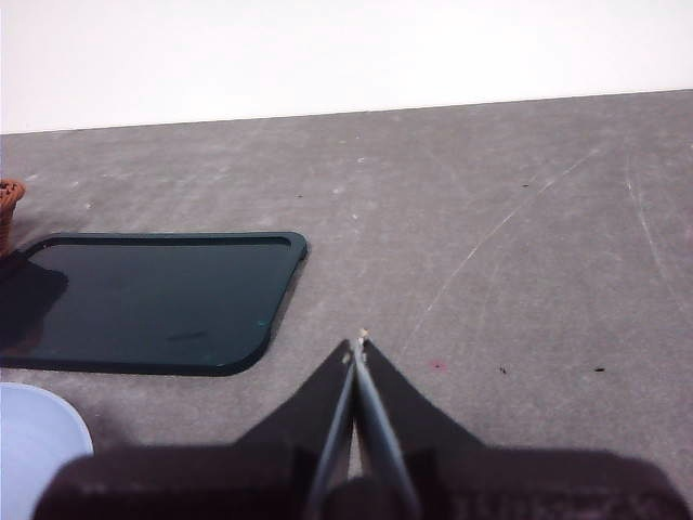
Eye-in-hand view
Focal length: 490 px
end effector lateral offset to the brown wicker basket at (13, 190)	29.9 cm left
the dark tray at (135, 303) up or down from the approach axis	down
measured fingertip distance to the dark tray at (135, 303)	29.4 cm
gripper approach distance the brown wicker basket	31.8 cm
